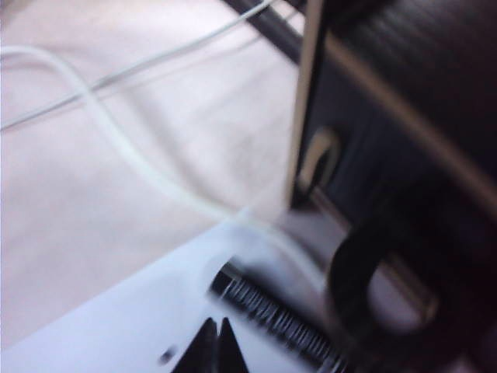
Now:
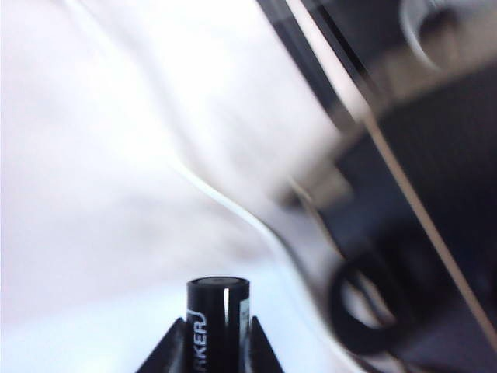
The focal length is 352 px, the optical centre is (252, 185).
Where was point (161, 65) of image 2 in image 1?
[146, 97]
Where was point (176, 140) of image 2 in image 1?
[172, 165]
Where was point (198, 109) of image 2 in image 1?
[190, 129]
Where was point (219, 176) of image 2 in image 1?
[223, 190]
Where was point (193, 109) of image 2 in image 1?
[185, 130]
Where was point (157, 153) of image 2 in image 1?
[154, 183]
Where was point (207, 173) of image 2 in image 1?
[210, 191]
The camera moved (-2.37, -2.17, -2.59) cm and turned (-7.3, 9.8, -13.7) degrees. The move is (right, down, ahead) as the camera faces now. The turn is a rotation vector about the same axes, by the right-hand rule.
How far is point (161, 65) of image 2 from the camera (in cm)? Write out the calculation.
Match in image 1: (146, 97)
Lens distortion: small
Without the rotation = (146, 97) rotated by (7.3, -9.8, 13.7) degrees = (103, 7)
Parallax in x = 103 − 161 = -58 px
Pixels from centre = 103 − 252 = -149 px
Depth = (focal length × move right − pixels from centre × move ahead) ÷ parallax = (352 × (-2.37) − (-149) × (-2.59)) ÷ (-58) = (-834.24 − 385.91) ÷ (-58) = -1220.15 ÷ (-58) = 21.0 cm
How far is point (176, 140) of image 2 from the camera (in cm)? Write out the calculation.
Match in image 1: (172, 165)
Lens distortion: small
Without the rotation = (172, 165) rotated by (7.3, -9.8, 13.7) degrees = (117, 90)
Parallax in x = 117 − 176 = -59 px
Pixels from centre = 117 − 252 = -135 px
Depth = (focal length × move right − pixels from centre × move ahead) ÷ parallax = (352 × (-2.37) − (-135) × (-2.59)) ÷ (-59) = (-834.24 − 349.65) ÷ (-59) = -1183.89 ÷ (-59) = 20.1 cm
